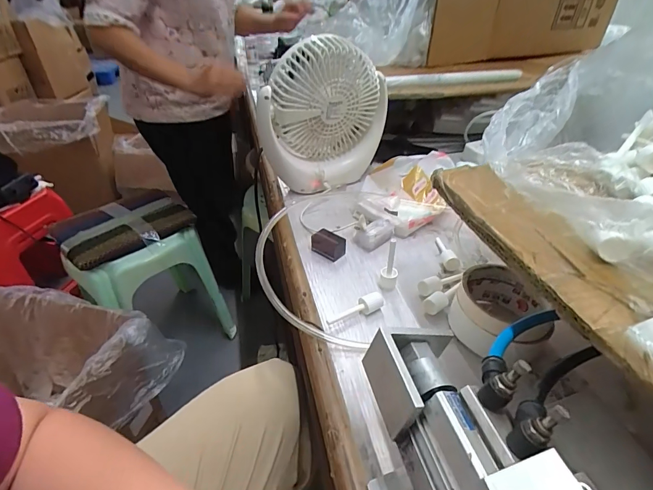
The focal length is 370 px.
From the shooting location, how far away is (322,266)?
0.462 meters

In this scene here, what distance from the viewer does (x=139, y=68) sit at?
2.573 feet

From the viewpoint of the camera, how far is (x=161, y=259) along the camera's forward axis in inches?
38.29

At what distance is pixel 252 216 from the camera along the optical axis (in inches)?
44.67

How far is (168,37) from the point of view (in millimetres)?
867

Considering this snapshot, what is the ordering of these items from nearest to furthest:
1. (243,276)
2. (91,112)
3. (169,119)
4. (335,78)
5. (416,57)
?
(335,78) → (416,57) → (169,119) → (243,276) → (91,112)

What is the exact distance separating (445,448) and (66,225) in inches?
44.51

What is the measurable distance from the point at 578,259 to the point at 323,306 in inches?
9.58

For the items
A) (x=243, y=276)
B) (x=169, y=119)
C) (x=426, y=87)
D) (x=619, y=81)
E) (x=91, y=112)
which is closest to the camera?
(x=619, y=81)

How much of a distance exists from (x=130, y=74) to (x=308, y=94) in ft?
1.987

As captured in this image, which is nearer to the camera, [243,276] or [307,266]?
[307,266]

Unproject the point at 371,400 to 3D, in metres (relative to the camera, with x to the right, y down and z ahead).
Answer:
(0.038, 0.131, 0.315)

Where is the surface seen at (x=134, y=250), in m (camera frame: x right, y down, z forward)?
(-0.487, 0.013, 0.952)

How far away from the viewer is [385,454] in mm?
279

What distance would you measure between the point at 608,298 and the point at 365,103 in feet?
1.460

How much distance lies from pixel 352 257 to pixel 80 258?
0.746 meters

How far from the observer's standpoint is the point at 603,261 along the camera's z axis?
23.3 cm

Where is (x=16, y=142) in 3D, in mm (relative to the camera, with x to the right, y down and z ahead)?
(-1280, -424, 1546)

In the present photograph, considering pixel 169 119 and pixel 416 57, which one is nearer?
pixel 416 57

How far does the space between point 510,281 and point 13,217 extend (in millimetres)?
1278

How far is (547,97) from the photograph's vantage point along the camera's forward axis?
0.421m

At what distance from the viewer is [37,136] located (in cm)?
156.9

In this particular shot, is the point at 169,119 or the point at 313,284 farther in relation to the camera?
the point at 169,119
